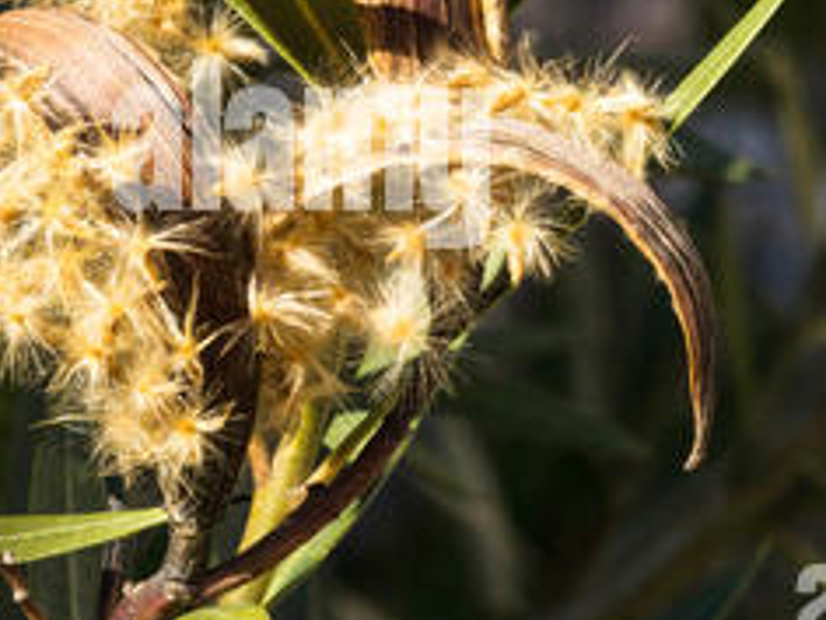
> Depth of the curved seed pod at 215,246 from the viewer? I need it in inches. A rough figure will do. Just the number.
15
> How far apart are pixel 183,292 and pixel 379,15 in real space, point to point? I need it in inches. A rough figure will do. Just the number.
2
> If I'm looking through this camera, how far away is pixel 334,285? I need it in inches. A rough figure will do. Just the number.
15
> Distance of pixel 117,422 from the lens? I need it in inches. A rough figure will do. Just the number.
15
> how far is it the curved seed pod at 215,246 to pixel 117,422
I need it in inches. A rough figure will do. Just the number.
1
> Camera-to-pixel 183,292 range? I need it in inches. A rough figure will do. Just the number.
15
